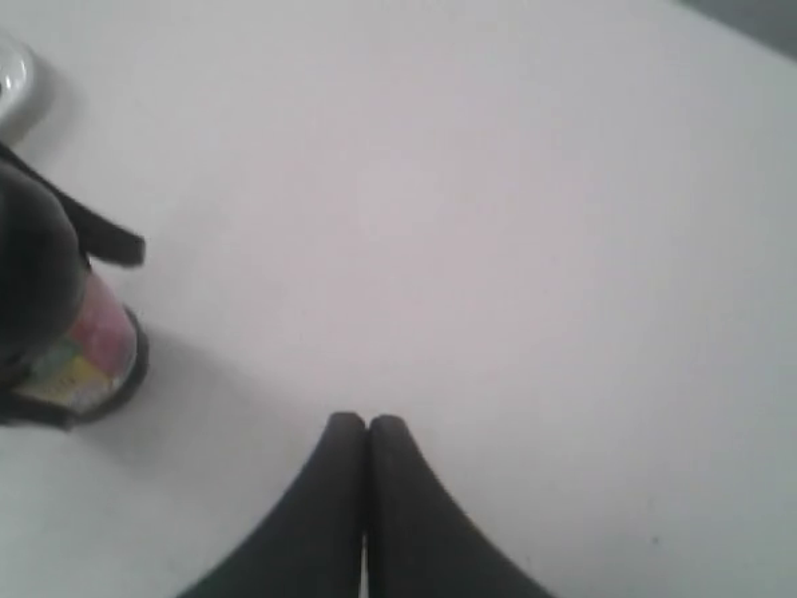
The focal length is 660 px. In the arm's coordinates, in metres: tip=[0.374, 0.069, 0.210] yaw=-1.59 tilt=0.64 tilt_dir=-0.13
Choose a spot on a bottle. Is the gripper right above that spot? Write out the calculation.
Bottle: at (22, 308)
Spot straight below the gripper: (322, 477)
Gap right in the picture ≈ -0.085 m
Gap up in the picture ≈ 0.041 m
Picture right, in the arm's axes = (cos(yaw), sin(yaw)) = (cos(-1.59), sin(-1.59)) = (-0.019, -1.000)
Picture up, in the arm's axes = (-sin(yaw), cos(yaw)) = (1.000, -0.019)
Move = gap right × picture right + gap up × picture up = -0.085 × (-0.019, -1.000) + 0.041 × (1.000, -0.019) = (0.043, 0.084) m
Target = tip + move = (0.374, 0.069) + (0.043, 0.084) = (0.417, 0.153) m
Distance to move = √(0.043² + 0.084²) = 0.094 m
Lined up (within 0.02 m)? 0.094 ≥ 0.02, so no
